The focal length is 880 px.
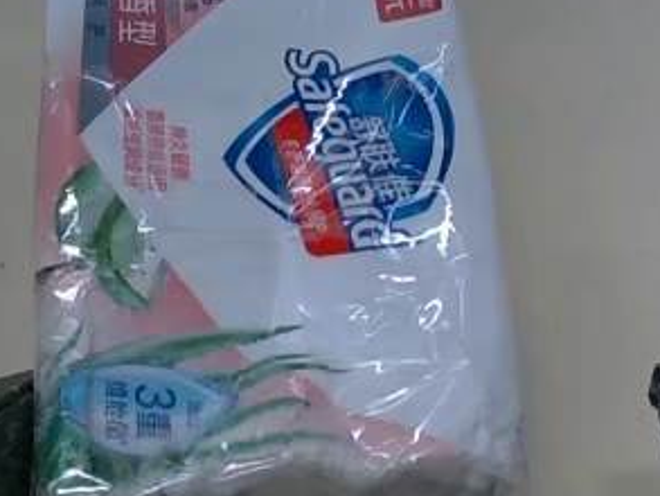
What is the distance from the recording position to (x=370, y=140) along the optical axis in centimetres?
11.1

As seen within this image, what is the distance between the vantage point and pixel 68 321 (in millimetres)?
94

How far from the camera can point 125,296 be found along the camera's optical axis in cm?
9.6

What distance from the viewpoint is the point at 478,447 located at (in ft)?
0.290

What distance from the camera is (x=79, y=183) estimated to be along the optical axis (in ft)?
0.342

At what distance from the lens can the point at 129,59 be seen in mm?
117

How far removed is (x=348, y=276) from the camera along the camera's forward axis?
100 millimetres

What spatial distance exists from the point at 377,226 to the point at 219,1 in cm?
4.3

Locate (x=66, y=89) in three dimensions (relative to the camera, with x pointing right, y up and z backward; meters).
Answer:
(-0.034, 0.020, -0.113)

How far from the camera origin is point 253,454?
0.086 metres

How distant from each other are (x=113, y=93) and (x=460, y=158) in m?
0.044

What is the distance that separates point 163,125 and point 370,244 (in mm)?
31

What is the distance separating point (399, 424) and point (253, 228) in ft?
0.095

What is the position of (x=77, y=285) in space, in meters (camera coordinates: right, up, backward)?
(-0.028, -0.004, -0.096)

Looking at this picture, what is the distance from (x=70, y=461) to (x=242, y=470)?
0.017 meters

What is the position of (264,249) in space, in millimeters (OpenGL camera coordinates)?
(-8, 0, -101)

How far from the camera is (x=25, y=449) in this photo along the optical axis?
3.51 inches

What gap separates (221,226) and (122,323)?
1.7 centimetres
